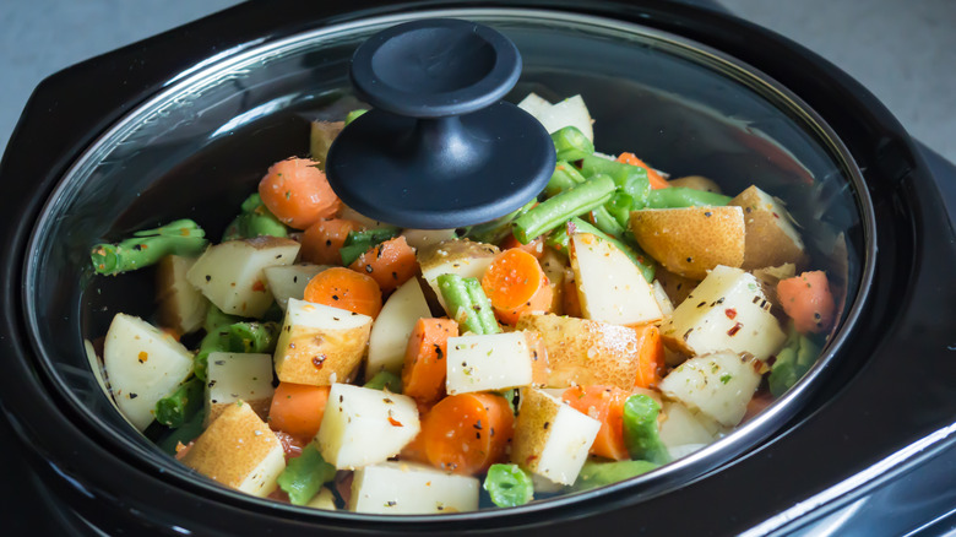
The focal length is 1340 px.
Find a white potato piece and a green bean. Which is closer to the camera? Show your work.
White potato piece: at (411, 491), depth ≈ 38.0 cm
Green bean: at (148, 248), depth ≈ 47.1 cm
Depths: 38.0 < 47.1
Answer: white potato piece
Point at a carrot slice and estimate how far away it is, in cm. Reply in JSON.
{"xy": [467, 432], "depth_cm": 39.0}
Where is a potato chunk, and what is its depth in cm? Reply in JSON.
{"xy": [586, 351], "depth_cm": 40.5}
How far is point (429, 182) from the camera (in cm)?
41.3
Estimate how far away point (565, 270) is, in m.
0.433
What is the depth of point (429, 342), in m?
0.399
